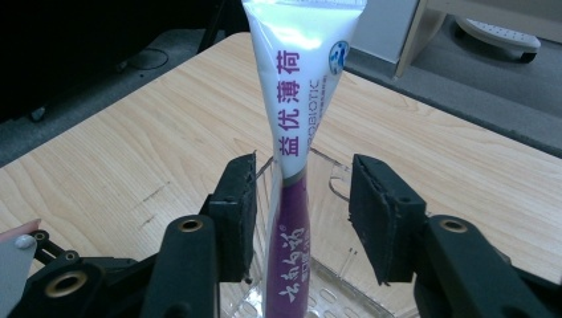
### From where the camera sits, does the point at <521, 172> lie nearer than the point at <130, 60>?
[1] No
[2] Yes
2

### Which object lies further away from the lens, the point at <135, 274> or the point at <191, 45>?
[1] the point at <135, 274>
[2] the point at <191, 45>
2

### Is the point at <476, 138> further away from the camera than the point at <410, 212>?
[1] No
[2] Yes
2

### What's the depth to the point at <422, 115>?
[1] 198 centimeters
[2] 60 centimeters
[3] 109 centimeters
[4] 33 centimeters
4

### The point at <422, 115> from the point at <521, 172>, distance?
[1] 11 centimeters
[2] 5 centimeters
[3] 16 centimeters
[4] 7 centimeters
1

